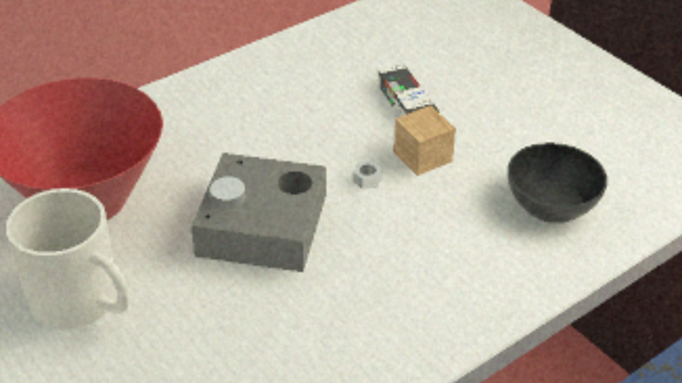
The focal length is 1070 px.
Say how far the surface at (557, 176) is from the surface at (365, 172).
19.0 cm
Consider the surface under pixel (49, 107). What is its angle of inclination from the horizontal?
64°
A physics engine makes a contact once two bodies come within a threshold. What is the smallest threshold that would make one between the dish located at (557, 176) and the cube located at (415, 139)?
6.2 cm
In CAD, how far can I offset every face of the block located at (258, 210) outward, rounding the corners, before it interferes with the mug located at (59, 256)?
7.4 cm
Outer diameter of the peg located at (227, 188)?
3.1 cm
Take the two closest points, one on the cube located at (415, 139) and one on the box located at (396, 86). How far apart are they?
1.5 cm
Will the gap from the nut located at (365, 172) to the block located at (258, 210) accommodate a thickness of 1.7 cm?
yes
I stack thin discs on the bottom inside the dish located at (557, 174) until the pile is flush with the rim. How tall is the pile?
3.3 cm
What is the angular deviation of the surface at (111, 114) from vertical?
27°
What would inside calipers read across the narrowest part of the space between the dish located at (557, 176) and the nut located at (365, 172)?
12.2 cm
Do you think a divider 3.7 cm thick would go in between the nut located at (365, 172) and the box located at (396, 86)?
yes
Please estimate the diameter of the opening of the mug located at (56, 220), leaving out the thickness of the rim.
7.3 cm
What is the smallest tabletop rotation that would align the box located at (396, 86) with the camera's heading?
22°
